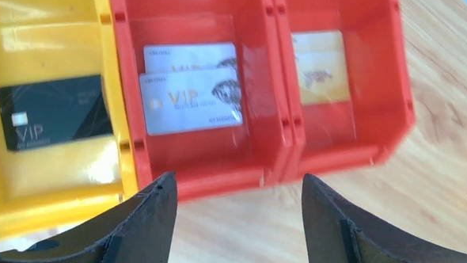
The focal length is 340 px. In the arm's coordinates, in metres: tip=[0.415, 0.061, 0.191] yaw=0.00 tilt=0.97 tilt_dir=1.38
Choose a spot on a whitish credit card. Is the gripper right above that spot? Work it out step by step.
Whitish credit card: pixel (190, 98)
Going straight down, the gripper lands at: (189, 168)
Error right in the picture ≈ 0.001 m
Error up in the picture ≈ 0.064 m
Picture right, in the arm's axes = (cos(yaw), sin(yaw)) = (cos(0.00), sin(0.00)) = (1.000, 0.000)
Picture up, in the arm's axes = (-sin(yaw), cos(yaw)) = (0.000, 1.000)
Move = error right * picture right + error up * picture up = 0.001 * (1.000, 0.000) + 0.064 * (0.000, 1.000) = (0.001, 0.064) m
Target = tip + move = (0.415, 0.061) + (0.001, 0.064) = (0.416, 0.125) m
Distance to move = sqrt(0.001^2 + 0.064^2) = 0.064 m
Lined up (within 0.02 m)? 0.064 >= 0.02, so no
